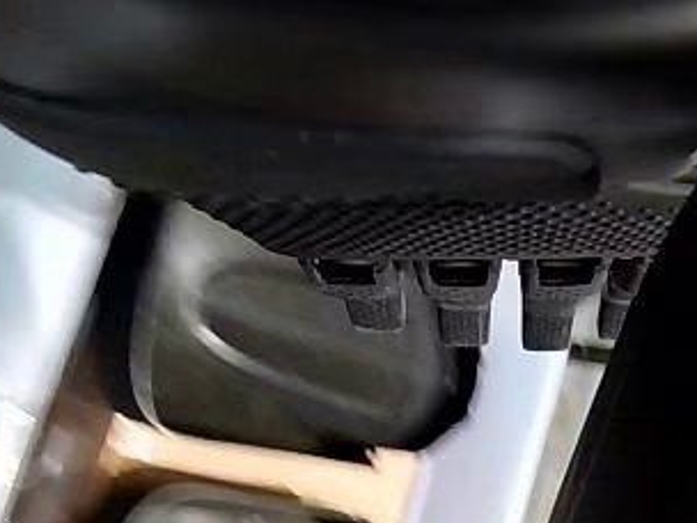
Operator: How far back from the lens is the surface at 581,455?
A) 0.034 metres B) 0.067 metres
Robot: B
Operator: Which is nearer in depth, the surface at 19,427 or the surface at 113,450?
A) the surface at 113,450 B) the surface at 19,427
Robot: B
Operator: Please report the distance between the lens and the surface at 92,448.
A) 0.039 metres B) 0.166 metres C) 0.081 metres D) 0.340 metres
Robot: D
Operator: What depth does the camera see the surface at 455,216 at?
A) 0.251 metres B) 0.170 metres C) 0.115 metres D) 0.078 metres
Robot: D
Operator: farther from camera: the surface at 273,242 or the surface at 147,432?
A) the surface at 147,432 B) the surface at 273,242
Robot: A
Operator: Between the surface at 113,450 and the surface at 147,432, what's the distance?
A) 0.047 metres B) 0.016 metres C) 0.028 metres
Robot: B
Operator: How far does the surface at 19,427 sit from the surface at 581,455?
A) 0.316 metres B) 0.188 metres
Robot: B
